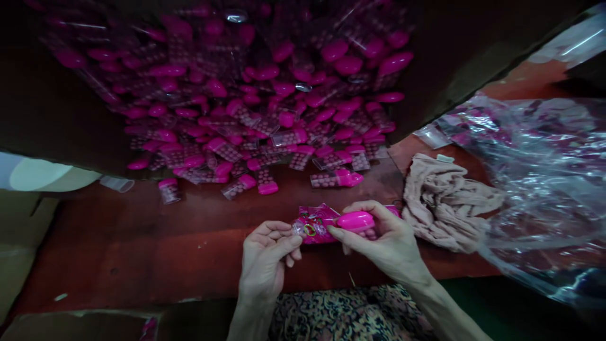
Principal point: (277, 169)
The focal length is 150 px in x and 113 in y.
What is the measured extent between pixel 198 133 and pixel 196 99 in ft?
0.267

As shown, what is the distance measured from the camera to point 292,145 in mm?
298

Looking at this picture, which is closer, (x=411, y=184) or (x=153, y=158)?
(x=411, y=184)

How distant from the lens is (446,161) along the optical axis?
0.270m

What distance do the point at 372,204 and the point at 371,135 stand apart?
0.198m

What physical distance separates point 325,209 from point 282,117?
0.232 meters

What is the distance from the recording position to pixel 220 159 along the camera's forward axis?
307 millimetres

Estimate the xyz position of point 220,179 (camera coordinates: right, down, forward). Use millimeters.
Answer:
(-117, 27, 305)

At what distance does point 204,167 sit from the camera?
0.316 metres

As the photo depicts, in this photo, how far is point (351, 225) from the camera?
0.176 metres

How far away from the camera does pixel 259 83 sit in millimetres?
291

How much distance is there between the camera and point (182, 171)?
0.317 m

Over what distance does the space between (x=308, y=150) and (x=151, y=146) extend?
31.9 centimetres

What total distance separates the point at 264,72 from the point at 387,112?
0.790 feet

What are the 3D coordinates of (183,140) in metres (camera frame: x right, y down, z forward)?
(-0.206, -0.084, 0.325)

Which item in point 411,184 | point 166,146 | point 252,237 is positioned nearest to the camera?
point 252,237

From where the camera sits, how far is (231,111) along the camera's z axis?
0.275m

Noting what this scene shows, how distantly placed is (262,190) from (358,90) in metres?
0.300

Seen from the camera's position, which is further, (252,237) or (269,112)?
(269,112)

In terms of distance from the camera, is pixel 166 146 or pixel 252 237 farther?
pixel 166 146

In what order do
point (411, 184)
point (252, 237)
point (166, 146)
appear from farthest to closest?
point (166, 146)
point (411, 184)
point (252, 237)

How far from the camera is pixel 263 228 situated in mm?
222

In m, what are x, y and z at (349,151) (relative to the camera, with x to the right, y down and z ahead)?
(0.145, -0.049, 0.301)
